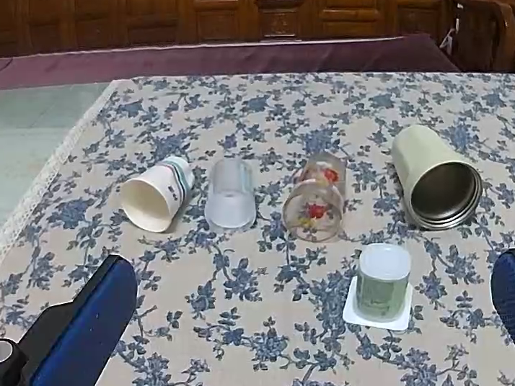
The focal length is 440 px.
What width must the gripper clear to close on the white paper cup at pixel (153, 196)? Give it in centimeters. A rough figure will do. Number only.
6
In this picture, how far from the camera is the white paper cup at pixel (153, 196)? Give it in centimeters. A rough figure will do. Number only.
48
